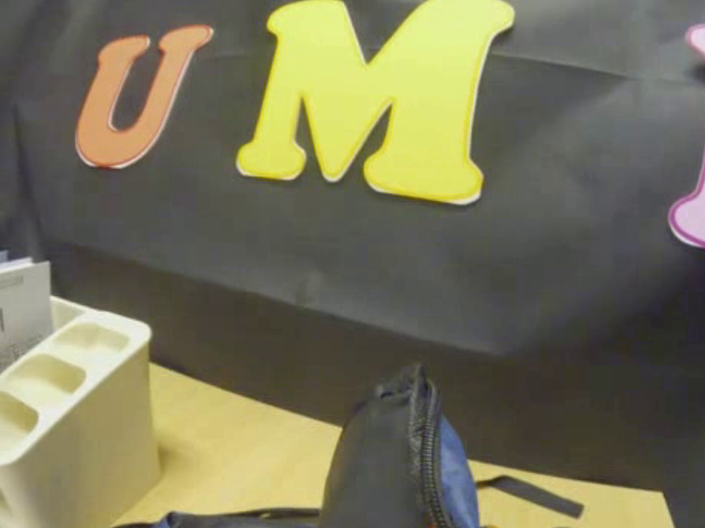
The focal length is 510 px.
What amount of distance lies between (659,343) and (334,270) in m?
0.40

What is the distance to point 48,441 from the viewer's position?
33.1 cm

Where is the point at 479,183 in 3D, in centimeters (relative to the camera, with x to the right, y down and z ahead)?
(14.0, -10.7, 55.6)

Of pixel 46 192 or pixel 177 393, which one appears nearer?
pixel 177 393

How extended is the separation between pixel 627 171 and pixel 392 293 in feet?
1.03

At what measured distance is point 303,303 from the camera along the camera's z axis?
2.172 feet

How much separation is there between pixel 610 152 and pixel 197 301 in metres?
0.61

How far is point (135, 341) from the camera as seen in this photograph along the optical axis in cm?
47.4

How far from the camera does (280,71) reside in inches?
27.36

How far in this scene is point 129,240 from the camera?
32.60 inches

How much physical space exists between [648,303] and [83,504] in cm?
61.4

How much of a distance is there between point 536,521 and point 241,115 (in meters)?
0.73

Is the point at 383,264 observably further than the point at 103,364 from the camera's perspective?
Yes

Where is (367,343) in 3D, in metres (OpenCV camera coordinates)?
(0.019, 0.110, 0.624)

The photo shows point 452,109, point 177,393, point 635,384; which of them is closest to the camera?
point 635,384

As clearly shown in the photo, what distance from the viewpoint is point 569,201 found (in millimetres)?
502

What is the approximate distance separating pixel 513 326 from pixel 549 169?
0.20 metres

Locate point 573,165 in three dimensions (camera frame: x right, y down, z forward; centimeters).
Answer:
(23.0, -13.0, 50.0)

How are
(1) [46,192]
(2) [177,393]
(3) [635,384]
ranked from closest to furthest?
(3) [635,384]
(2) [177,393]
(1) [46,192]

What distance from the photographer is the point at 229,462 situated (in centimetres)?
57.5

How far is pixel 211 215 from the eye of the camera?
0.74 m

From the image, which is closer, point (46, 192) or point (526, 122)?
point (526, 122)

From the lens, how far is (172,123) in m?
0.79
